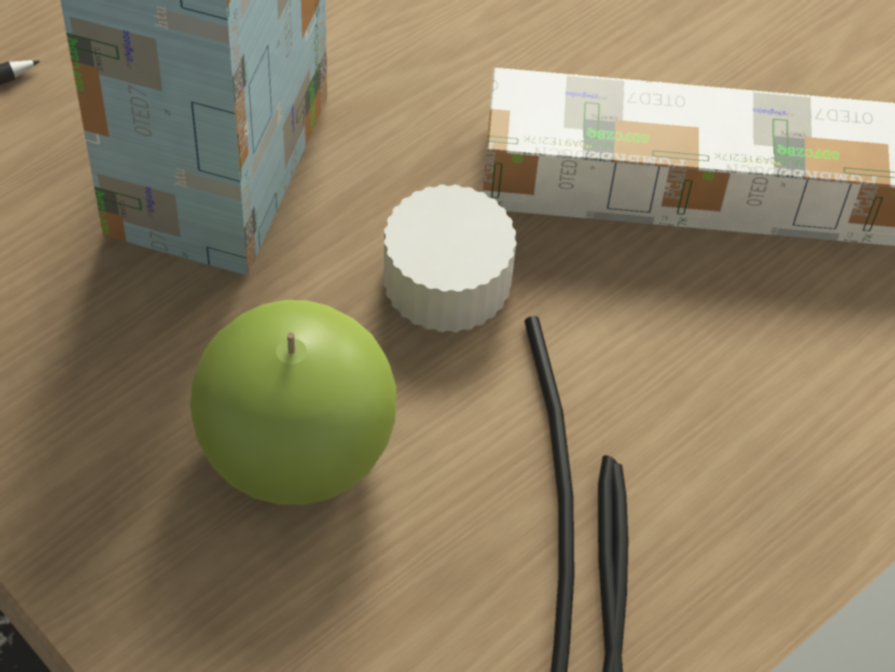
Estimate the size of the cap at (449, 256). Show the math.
True size ≈ 5.7 cm
Edge pixels: (447, 330), (451, 186)
Size in pixels = √((451 - 447)² + (330 - 186)²) = 144 px
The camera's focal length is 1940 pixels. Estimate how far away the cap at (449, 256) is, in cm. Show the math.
Depth = focal length × true size / size in pixels = 1940 × 5.7 / 144 = 76.8 cm
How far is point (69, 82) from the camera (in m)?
0.827
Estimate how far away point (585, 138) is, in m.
0.771
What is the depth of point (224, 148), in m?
0.710
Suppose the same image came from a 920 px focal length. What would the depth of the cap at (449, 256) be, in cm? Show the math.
Depth = focal length × true size / size in pixels = 920 × 5.7 / 144 = 36.4 cm
